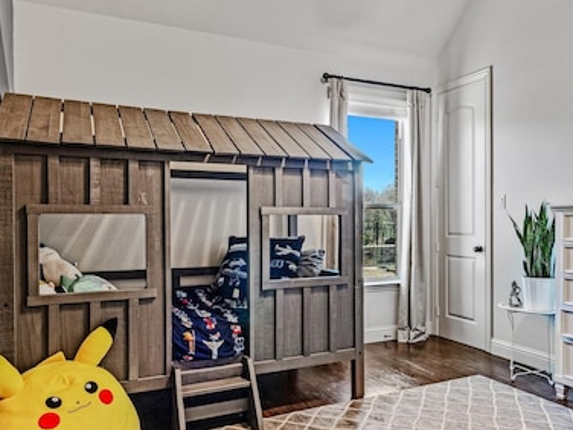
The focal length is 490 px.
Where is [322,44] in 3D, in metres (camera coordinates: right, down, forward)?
(0.31, -1.48, 4.34)

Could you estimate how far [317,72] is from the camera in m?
4.38

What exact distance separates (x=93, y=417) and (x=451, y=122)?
3.90 m

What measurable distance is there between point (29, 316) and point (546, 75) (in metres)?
3.82

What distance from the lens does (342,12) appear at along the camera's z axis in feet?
13.6

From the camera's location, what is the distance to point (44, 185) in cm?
236

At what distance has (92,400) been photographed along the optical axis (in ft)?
6.85

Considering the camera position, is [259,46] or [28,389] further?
[259,46]

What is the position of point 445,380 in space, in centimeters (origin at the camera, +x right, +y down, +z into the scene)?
(112, 117, 343)

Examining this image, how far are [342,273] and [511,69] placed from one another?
236 cm

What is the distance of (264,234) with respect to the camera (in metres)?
2.85

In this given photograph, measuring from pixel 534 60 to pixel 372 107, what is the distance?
1.38 m

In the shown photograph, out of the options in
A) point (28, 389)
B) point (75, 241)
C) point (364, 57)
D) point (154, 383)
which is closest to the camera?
point (28, 389)

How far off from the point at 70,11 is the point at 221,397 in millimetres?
2842

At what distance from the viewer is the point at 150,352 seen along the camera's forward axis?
254 cm

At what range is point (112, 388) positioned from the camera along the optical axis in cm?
221

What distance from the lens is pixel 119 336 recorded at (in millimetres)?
2477

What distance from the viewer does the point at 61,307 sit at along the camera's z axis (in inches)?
92.9

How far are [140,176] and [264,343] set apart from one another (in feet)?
3.86

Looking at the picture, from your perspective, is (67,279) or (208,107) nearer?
(67,279)

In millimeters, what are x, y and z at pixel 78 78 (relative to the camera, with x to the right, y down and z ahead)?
(-1487, -971, 3547)

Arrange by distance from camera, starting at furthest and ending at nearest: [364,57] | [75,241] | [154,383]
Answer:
[364,57], [75,241], [154,383]

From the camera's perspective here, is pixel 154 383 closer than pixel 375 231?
Yes
